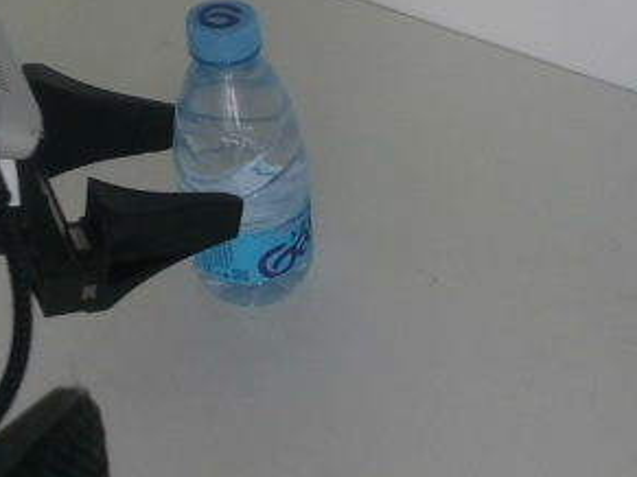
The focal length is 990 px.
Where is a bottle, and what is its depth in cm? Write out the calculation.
Pixel: (246, 158)
Endpoints: (176, 161), (304, 141)
Size in the image = √((304 - 176)² + (161 - 141)²) = 130 px
Real size ≈ 6.2 cm
Distance from the camera = focal length × real size / size in the image = 990 × 6.2 / 130 = 47.2 cm
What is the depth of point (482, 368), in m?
0.500
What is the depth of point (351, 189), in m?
0.592
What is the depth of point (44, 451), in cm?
9.7
